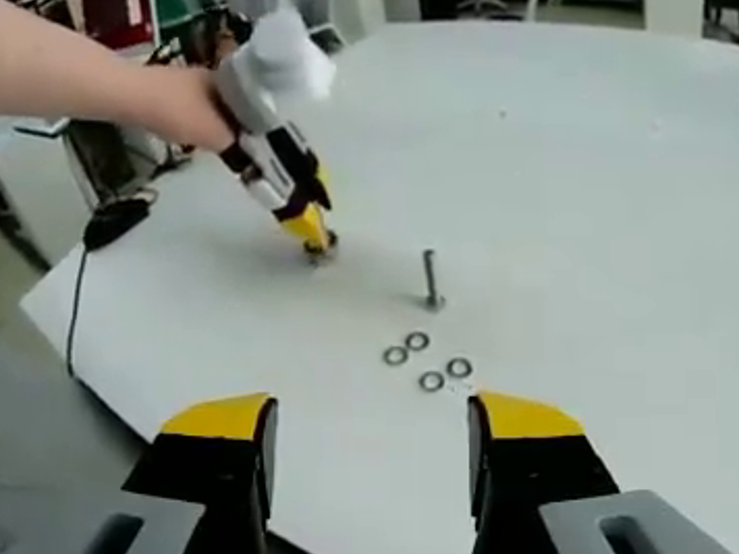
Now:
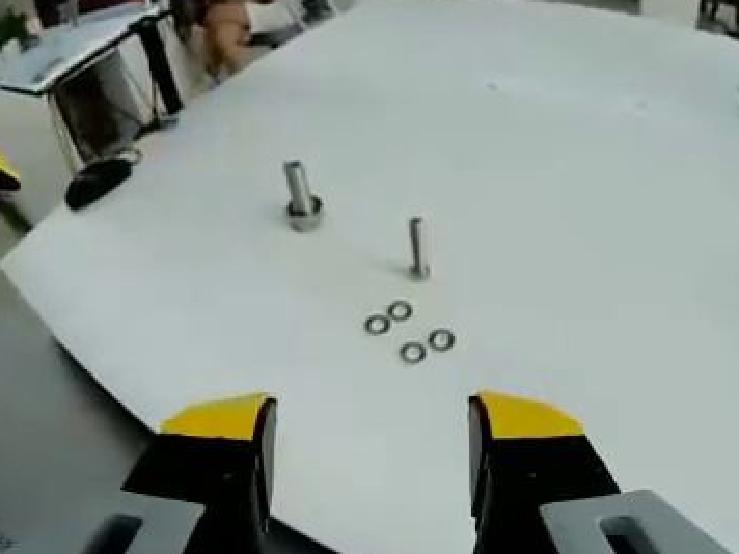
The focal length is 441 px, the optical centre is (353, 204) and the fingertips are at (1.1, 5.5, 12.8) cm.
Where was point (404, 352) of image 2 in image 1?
[422, 381]
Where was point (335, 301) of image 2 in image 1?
[352, 334]
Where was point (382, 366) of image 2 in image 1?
[399, 396]
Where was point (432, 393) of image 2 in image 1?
[447, 418]
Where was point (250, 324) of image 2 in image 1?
[269, 359]
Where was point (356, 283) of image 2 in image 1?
[372, 315]
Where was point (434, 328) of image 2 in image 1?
[452, 357]
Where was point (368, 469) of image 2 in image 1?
[384, 496]
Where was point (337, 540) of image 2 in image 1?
out of view
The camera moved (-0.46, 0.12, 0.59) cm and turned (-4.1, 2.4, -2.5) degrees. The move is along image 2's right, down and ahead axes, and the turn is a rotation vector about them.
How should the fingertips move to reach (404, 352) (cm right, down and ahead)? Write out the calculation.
In image 1: (422, 381)
Lens distortion: small
Without the rotation = (422, 381) rotated by (4.1, -2.4, 2.5) degrees = (395, 347)
Parallax in x = 395 - 404 = -9 px, too small to triangulate
Estimated depth ≈ 29.7 cm
Right of the camera ≈ 3.6 cm
Down from the camera ≈ 10.4 cm
Offset = (right, down, depth) - fingertips = (3.6, 10.4, 29.7) - (1.1, 5.5, 12.8) = (2.5, 4.9, 16.9) cm
Would closing now pinch that exact spot? no
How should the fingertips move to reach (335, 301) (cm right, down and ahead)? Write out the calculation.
In image 1: (352, 334)
Lens distortion: small
Without the rotation = (352, 334) rotated by (4.1, -2.4, 2.5) degrees = (329, 300)
Parallax in x = 329 - 335 = -6 px, too small to triangulate
Estimated depth ≈ 34.3 cm
Right of the camera ≈ -1.4 cm
Down from the camera ≈ 7.7 cm
Offset = (right, down, depth) - fingertips = (-1.4, 7.7, 34.3) - (1.1, 5.5, 12.8) = (-2.5, 2.2, 21.5) cm
Would closing now pinch that exact spot? no
